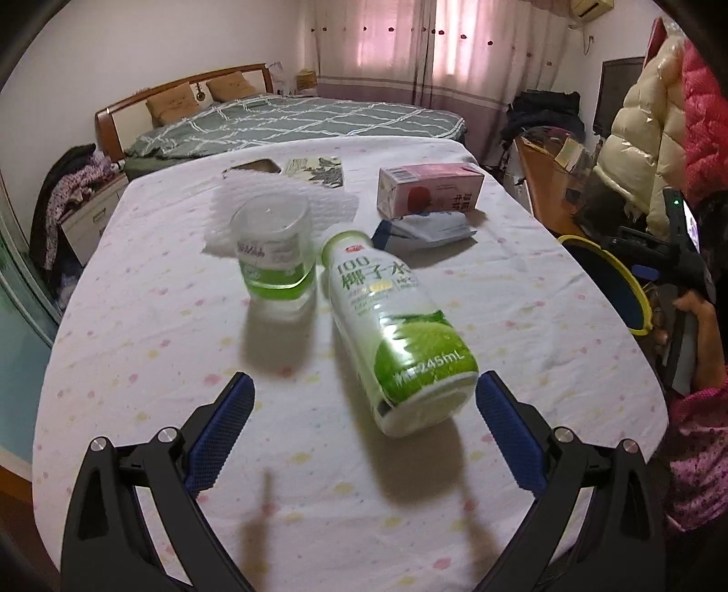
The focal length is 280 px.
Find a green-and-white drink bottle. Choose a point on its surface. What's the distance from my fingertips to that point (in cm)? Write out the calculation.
Where the fingertips would meet: at (361, 373), depth ≈ 13.1 cm
Green-and-white drink bottle: at (396, 328), depth ≈ 12.0 cm
Forward = object depth - fingertip depth = 12.0 - 13.1 = -1.1 cm
Right of the fingertips ≈ 1.5 cm
Down from the fingertips ≈ -2.3 cm
Distance = sqrt(forward^2 + right^2 + down^2) = sqrt((-1.1)^2 + 1.5^2 + (-2.3)^2) = 3.0 cm
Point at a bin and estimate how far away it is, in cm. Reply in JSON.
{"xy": [601, 283], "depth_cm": 41.1}
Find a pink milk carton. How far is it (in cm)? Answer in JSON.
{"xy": [428, 189], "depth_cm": 26.6}
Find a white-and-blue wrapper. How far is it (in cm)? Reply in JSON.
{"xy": [423, 232], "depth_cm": 24.4}
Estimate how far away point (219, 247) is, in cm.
24.7
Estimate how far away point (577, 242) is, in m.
0.404
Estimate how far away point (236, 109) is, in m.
1.723
